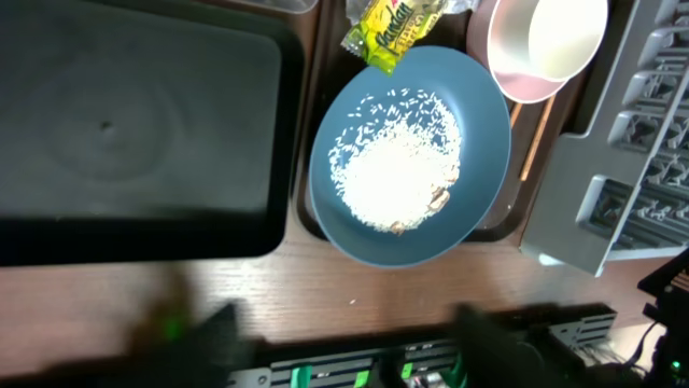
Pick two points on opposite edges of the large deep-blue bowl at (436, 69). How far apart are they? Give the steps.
Actual size ≈ 20.0 cm
Edge pixels: (342, 251), (478, 63)
Apparent size = √((478 - 342)² + (251 - 63)²) = 232 px
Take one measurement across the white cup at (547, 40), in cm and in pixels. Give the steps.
Actual size ≈ 7.9 cm
Edge pixels: (496, 40), (600, 40)
Apparent size = 600 - 496 = 104 px
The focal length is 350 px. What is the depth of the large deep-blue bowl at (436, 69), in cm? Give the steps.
Depth = focal length · actual size / apparent size = 350 · 20.0 / 232 = 30.2 cm
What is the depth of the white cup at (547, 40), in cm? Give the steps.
Depth = focal length · actual size / apparent size = 350 · 7.9 / 104 = 26.6 cm
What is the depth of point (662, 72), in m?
0.337
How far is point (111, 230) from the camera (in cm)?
28.2
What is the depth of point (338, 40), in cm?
29.0
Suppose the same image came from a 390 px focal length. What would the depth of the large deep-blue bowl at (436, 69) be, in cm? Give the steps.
Depth = focal length · actual size / apparent size = 390 · 20.0 / 232 = 33.6 cm
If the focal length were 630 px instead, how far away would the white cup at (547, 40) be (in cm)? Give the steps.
Depth = focal length · actual size / apparent size = 630 · 7.9 / 104 = 47.9 cm
